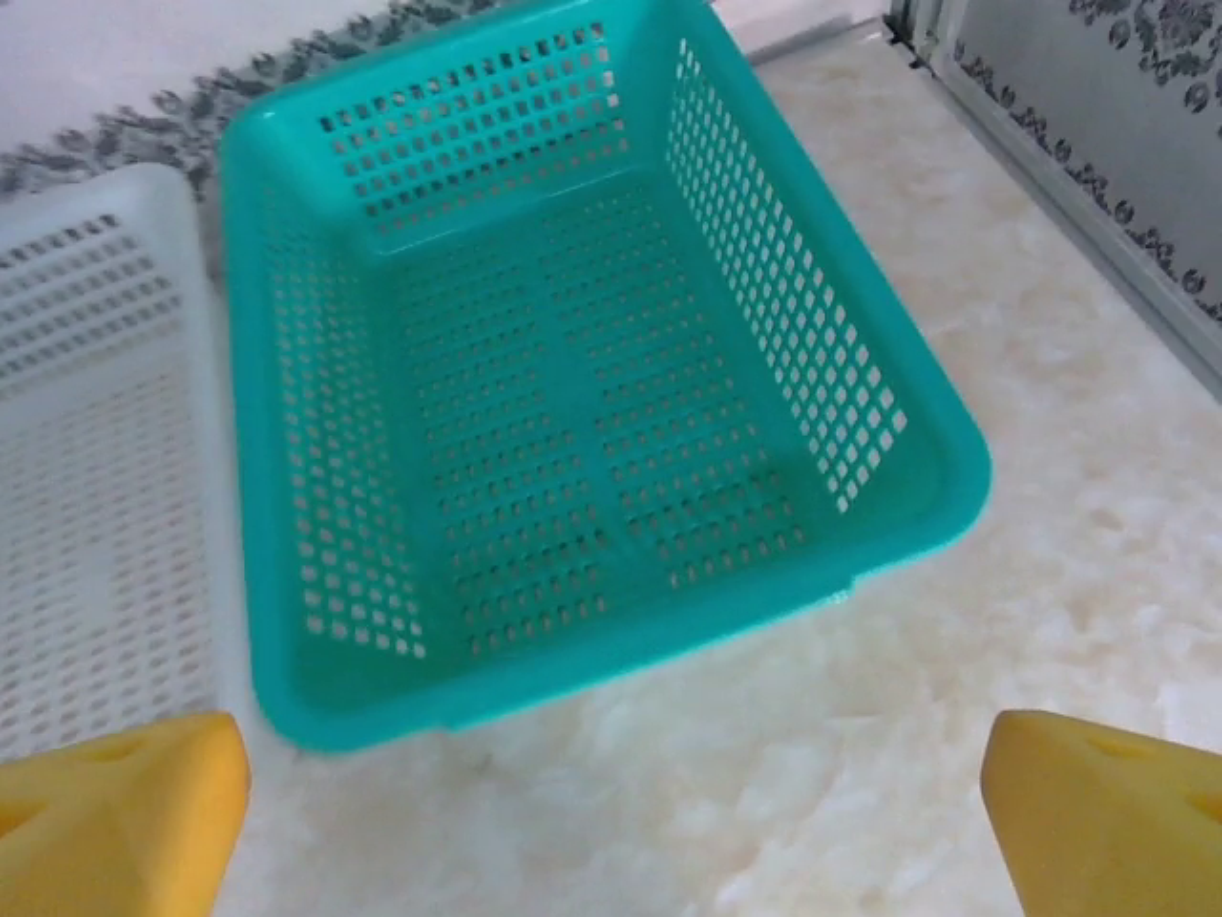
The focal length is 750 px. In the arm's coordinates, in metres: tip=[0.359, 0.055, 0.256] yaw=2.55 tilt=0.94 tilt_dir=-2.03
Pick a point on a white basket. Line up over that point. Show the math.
White basket: pixel (121, 572)
Spot straight below the gripper: (714, 823)
Gap right in the image ≈ -0.307 m
Gap up in the image ≈ 0.123 m
Image right, in the arm's axes = (cos(yaw), sin(yaw)) = (cos(2.55), sin(2.55)) = (-0.830, 0.558)
Image up, in the arm's axes = (-sin(yaw), cos(yaw)) = (-0.558, -0.830)
Move = gap right * image right + gap up * image up = -0.307 * (-0.830, 0.558) + 0.123 * (-0.558, -0.830) = (0.186, -0.273) m
Goal = tip + move = (0.359, 0.055) + (0.186, -0.273) = (0.545, -0.218) m
Distance to move = sqrt(0.186^2 + (-0.273)^2) = 0.330 m
Lined up before moving (within 0.02 m)? 0.330 >= 0.02, so no
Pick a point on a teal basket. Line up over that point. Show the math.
Teal basket: pixel (592, 400)
Spot straight below the gripper: (714, 823)
Gap right in the image ≈ -0.051 m
Gap up in the image ≈ 0.205 m
Image right, in the arm's axes = (cos(yaw), sin(yaw)) = (cos(2.55), sin(2.55)) = (-0.830, 0.558)
Image up, in the arm's axes = (-sin(yaw), cos(yaw)) = (-0.558, -0.830)
Move = gap right * image right + gap up * image up = -0.051 * (-0.830, 0.558) + 0.205 * (-0.558, -0.830) = (-0.072, -0.199) m
Goal = tip + move = (0.359, 0.055) + (-0.072, -0.199) = (0.287, -0.144) m
Distance to move = sqrt((-0.072)^2 + (-0.199)^2) = 0.212 m
Lined up before moving (within 0.02 m)? 0.212 >= 0.02, so no
